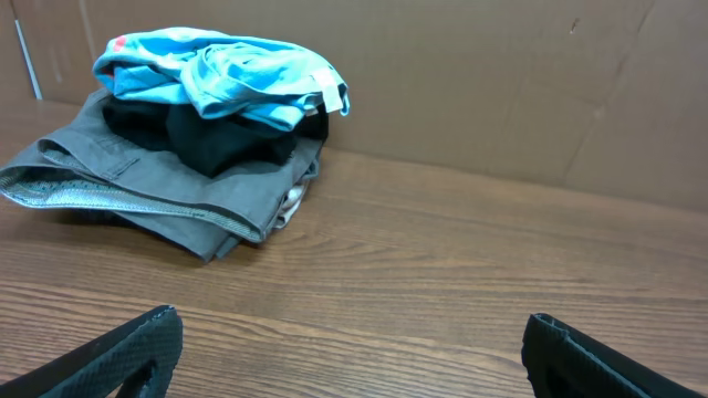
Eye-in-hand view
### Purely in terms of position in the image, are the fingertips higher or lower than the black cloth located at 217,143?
lower

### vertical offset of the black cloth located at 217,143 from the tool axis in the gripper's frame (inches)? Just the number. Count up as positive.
-1.0

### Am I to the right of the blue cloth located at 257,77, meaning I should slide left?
yep

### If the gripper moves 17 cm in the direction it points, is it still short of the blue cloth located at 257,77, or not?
yep

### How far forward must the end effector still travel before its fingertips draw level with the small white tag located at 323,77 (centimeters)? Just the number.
32.9

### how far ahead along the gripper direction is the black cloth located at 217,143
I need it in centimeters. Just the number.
24.5

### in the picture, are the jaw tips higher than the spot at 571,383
yep

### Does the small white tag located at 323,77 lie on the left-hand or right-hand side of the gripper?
left

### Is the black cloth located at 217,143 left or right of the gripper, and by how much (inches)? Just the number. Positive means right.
-4.9

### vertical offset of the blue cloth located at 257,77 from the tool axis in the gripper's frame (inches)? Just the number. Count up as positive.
1.0

